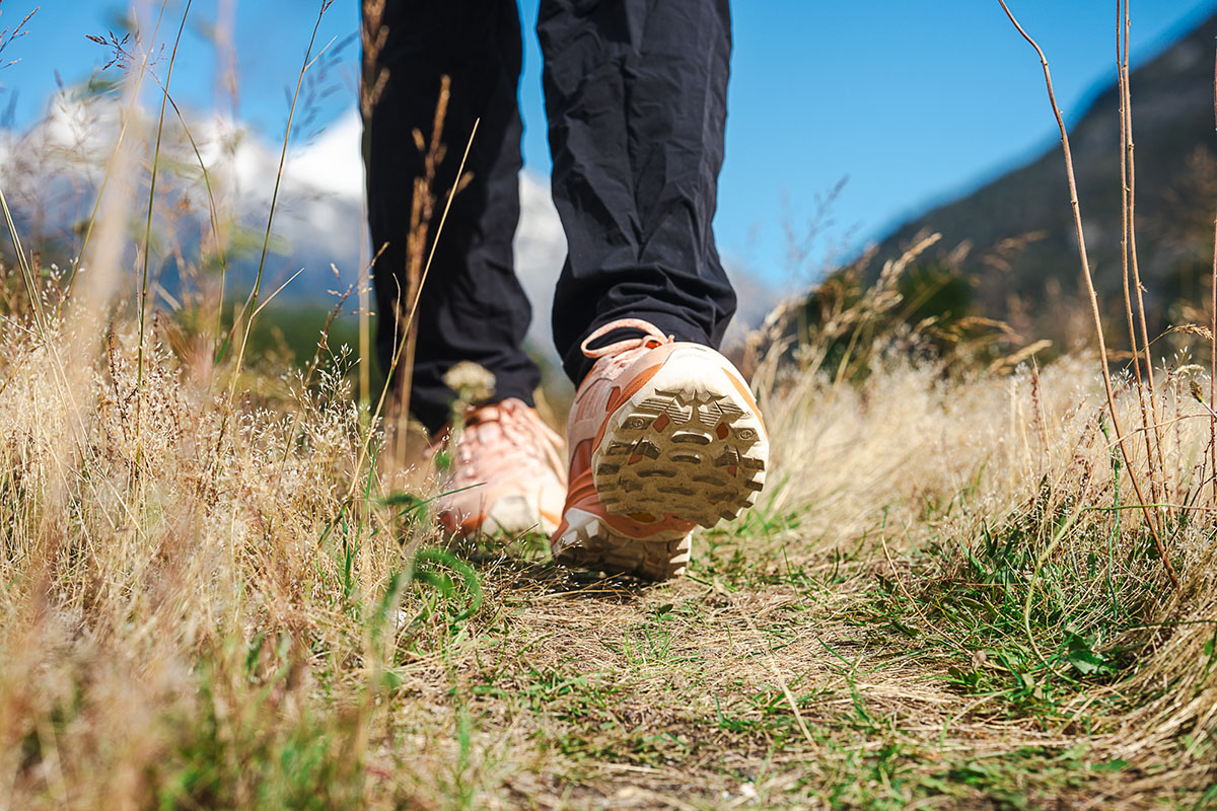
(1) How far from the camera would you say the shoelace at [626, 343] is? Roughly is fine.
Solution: 62cm.
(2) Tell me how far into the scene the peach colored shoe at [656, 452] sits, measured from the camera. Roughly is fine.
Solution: 57cm.
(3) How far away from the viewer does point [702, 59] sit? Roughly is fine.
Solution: 67cm.
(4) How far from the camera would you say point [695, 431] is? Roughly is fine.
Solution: 56cm.
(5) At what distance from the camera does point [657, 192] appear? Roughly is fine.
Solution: 65cm.
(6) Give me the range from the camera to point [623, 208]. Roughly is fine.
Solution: 65cm.
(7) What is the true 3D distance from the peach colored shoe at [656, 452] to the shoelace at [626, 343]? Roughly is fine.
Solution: 9cm.
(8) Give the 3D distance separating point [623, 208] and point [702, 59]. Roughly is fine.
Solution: 12cm.
